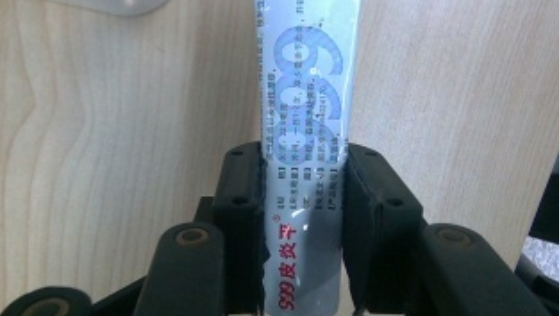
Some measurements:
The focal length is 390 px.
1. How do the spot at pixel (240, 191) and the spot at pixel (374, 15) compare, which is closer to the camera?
The spot at pixel (240, 191), I think.
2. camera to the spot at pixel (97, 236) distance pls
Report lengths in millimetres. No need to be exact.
Maybe 194 millimeters.
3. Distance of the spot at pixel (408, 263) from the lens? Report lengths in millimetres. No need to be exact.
It's 79 millimeters away.
